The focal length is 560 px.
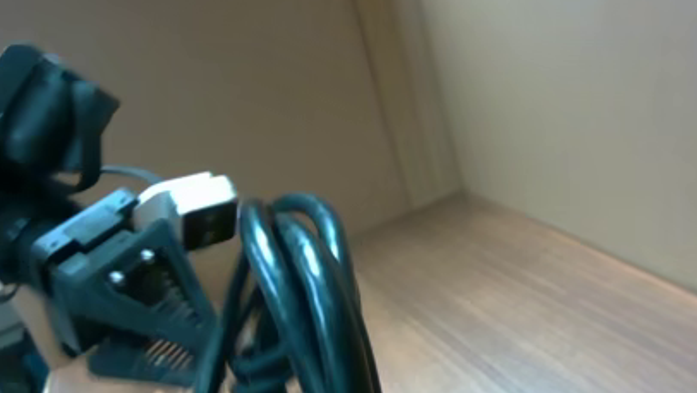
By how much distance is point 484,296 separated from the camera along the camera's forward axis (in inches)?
28.46

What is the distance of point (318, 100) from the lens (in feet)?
3.100

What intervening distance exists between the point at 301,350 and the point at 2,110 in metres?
0.320

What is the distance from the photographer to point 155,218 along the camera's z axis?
315 millimetres

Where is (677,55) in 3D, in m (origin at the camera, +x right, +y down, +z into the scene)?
(0.307, -0.131, 0.520)

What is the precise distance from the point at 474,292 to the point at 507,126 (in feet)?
0.861

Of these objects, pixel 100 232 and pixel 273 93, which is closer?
pixel 100 232

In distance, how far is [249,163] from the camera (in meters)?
0.935

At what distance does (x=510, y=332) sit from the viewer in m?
0.641

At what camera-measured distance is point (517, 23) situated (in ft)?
2.360

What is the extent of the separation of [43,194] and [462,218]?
28.64 inches

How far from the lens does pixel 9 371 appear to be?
2.102 metres

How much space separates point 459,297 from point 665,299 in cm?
24.5

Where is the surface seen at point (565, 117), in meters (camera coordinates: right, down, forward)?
(0.274, -0.099, 0.703)

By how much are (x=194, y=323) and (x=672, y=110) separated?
0.502 metres

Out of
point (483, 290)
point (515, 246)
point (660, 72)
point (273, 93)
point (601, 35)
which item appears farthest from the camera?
point (273, 93)

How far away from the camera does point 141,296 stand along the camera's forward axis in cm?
29.0

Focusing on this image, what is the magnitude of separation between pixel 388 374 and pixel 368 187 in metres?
0.431

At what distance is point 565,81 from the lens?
678mm

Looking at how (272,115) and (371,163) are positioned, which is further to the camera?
(371,163)

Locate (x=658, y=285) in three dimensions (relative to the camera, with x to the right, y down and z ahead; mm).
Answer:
(360, 104, 633)

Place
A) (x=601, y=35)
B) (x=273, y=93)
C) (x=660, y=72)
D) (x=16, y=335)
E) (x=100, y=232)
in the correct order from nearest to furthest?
(x=100, y=232) → (x=660, y=72) → (x=601, y=35) → (x=273, y=93) → (x=16, y=335)

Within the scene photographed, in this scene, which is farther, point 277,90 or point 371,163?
point 371,163
